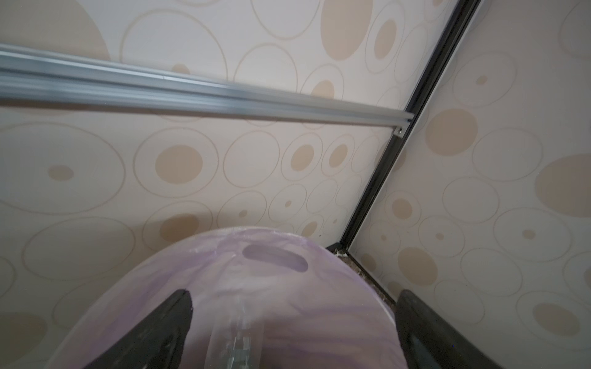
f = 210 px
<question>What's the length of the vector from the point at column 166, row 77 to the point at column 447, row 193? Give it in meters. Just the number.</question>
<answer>0.613</answer>
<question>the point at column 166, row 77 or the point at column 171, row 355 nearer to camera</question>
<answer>point at column 171, row 355</answer>
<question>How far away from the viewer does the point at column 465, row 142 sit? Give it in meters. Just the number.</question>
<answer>0.480</answer>
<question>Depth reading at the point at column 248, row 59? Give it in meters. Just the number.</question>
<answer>0.261</answer>
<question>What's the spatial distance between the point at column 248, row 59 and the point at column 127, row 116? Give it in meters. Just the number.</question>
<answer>0.150</answer>
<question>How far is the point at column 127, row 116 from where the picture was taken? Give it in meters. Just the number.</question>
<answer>0.222</answer>
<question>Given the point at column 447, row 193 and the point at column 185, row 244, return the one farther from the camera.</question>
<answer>point at column 447, row 193</answer>
